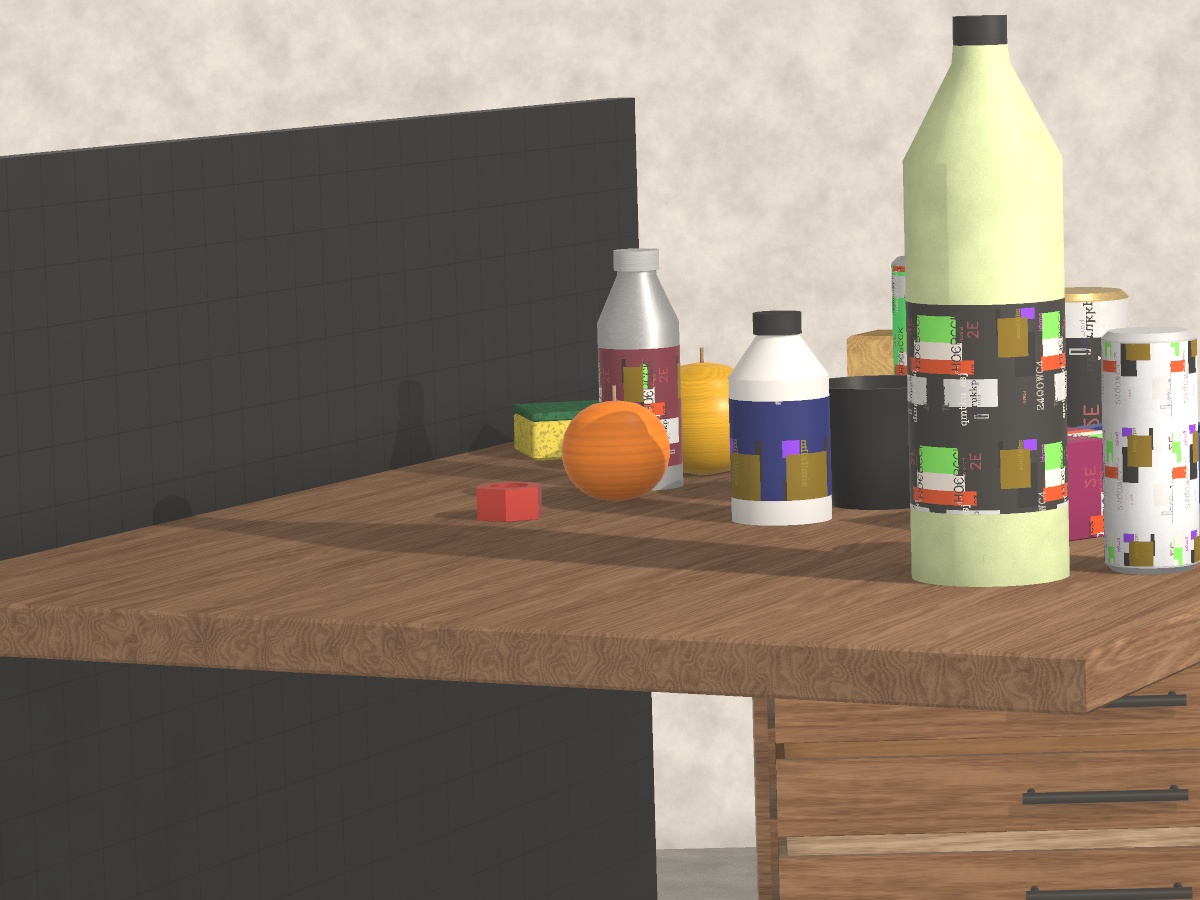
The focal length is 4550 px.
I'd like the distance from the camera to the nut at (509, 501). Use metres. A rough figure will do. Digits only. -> 2.8
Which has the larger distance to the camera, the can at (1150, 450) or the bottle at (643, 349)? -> bottle
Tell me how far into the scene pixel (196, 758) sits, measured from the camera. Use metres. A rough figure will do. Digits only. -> 2.9
